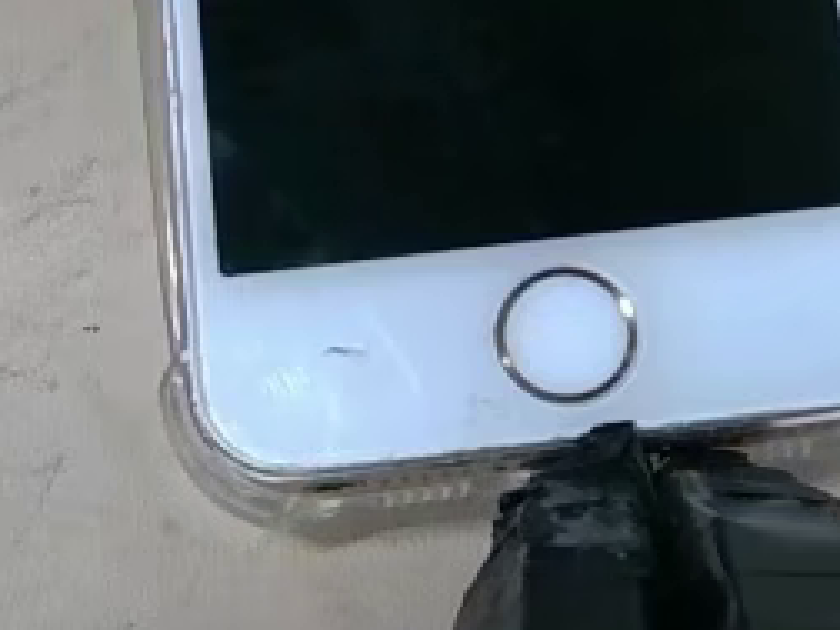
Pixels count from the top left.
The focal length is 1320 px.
How wide do my fingers need to spread to hold the round home button? [mm] -> 11
How far does the round home button lie from the point of view of this shot? [mm] -> 106
